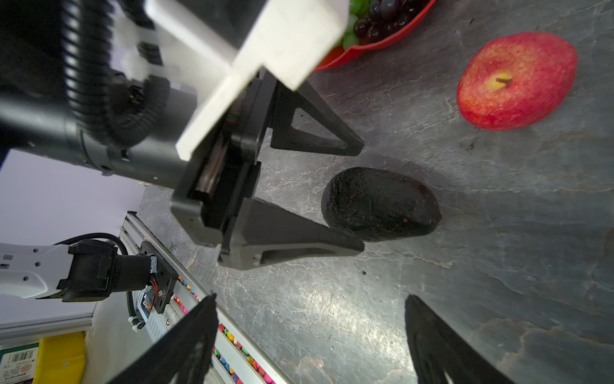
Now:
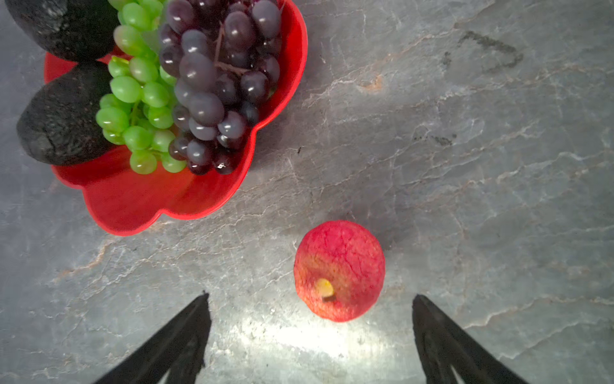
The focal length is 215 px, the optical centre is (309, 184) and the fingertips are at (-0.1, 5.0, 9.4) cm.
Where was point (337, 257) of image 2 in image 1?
[524, 40]
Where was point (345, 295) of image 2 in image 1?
[526, 71]
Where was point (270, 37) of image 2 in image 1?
out of view
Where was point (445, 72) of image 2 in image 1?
out of view
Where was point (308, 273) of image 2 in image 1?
[482, 67]
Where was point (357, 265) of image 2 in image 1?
[549, 43]
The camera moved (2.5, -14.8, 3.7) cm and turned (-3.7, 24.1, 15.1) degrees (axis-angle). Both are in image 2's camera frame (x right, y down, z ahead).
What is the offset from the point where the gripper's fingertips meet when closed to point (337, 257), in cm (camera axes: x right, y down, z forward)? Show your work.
Match in image 1: (524, 40)
Lens distortion: small
Without the rotation = (524, 40) rotated by (3.7, -24.1, -15.1) degrees = (363, 23)
Shift in y = 23 − 257 = -234 px
Pixels from centre = 23 − 184 = -161 px
Depth = (focal length × move down − pixels from centre × move ahead) / shift = (215 × (-14.8) − (-161) × 3.7) / (-234) = (-3182 − (-595.7)) / (-234) = -2586.3 / (-234) = 11.1 cm
Right of the camera ≈ 1.4 cm
Down from the camera ≈ 3.5 cm
Offset = (right, down, depth) − fingertips = (1.4, 3.5, 11.1) − (-0.1, 5.0, 9.4) = (1.5, -1.5, 1.7) cm
Between the fingers? no
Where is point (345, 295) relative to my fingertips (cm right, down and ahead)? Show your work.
Match in image 1: (526, 71)
Lens distortion: small
Without the rotation = (526, 71) rotated by (3.7, -24.1, -15.1) degrees = (369, 49)
Shift in y = 49 − 295 = -246 px
Pixels from centre = 49 − 184 = -135 px
Depth = (focal length × move down − pixels from centre × move ahead) / shift = (215 × (-14.8) − (-135) × 3.7) / (-246) = (-3182 − (-499.5)) / (-246) = -2682.5 / (-246) = 10.9 cm
Right of the camera ≈ 1.8 cm
Down from the camera ≈ 5.3 cm
Offset = (right, down, depth) − fingertips = (1.8, 5.3, 10.9) − (-0.1, 5.0, 9.4) = (1.9, 0.3, 1.5) cm
Between the fingers? maybe
